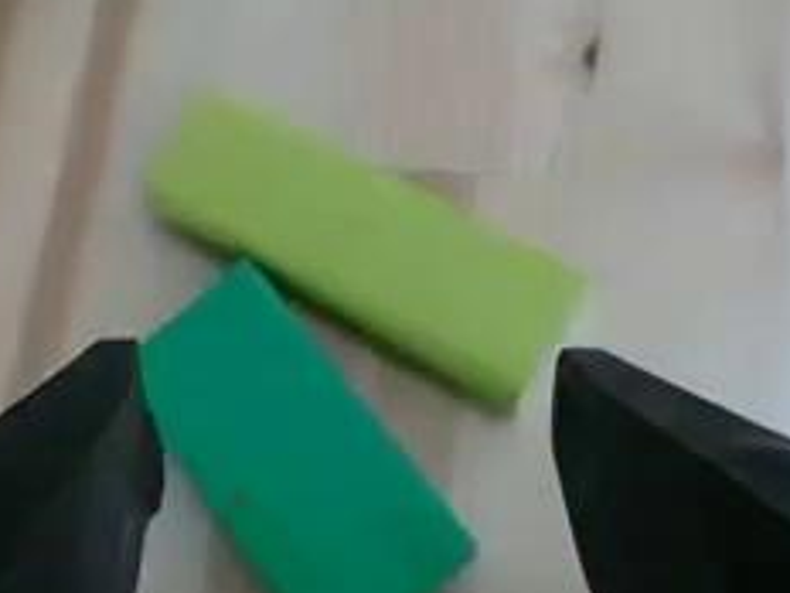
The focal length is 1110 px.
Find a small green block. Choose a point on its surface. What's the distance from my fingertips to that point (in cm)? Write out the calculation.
Where the fingertips would meet: at (359, 390), depth: about 10.9 cm
Small green block: at (338, 519), depth: about 17.0 cm
Forward = object depth - fingertip depth = 17.0 - 10.9 = 6.1 cm
Right of the fingertips: about 0.3 cm
Down from the fingertips: about 3.0 cm
Distance = sqrt(forward^2 + right^2 + down^2) = sqrt(6.1^2 + 0.3^2 + 3.0^2) = 6.8 cm
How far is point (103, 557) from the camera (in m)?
0.091
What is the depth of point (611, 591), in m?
0.094
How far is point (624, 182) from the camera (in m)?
0.194
